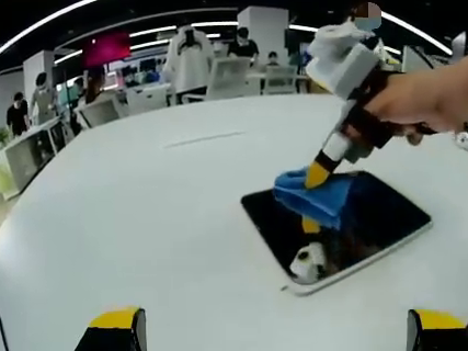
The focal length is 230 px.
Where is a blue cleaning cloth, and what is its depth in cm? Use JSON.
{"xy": [321, 203], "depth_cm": 28.4}
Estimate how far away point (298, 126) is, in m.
0.623
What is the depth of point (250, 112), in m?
0.765
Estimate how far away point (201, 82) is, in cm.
215.2
